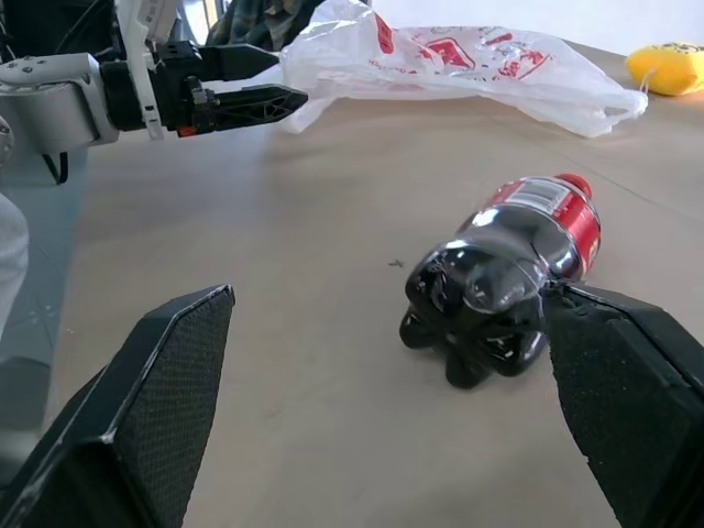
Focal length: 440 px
(1) What's the 3D distance pixel (182, 58) to pixel (645, 84)?
[1] 23.9 cm
[2] 51.6 cm
Solution: 2
(2) How far back from the lens is pixel (182, 58)?
[1] 107.7 cm
[2] 14.6 cm
[3] 28.4 cm
[4] 55.3 cm
Solution: 3
(3) distance camera pixel (110, 369)
[1] 4.2 cm
[2] 6.5 cm
Solution: 2
(4) From the camera's point of view, is pixel (281, 319) or pixel (619, 320) farther away?
[1] pixel (619, 320)
[2] pixel (281, 319)
Solution: 2
(5) Who's closer to the camera, pixel (645, 84) or pixel (285, 389)?
[1] pixel (285, 389)
[2] pixel (645, 84)
Solution: 1
(6) Camera-to-pixel (530, 286) range?
[1] 4.8 cm
[2] 9.1 cm
[3] 17.2 cm
Solution: 3
(7) Next, the distance between pixel (530, 286) and pixel (281, 319).
[1] 11.8 cm
[2] 7.8 cm
[3] 5.1 cm
Solution: 1
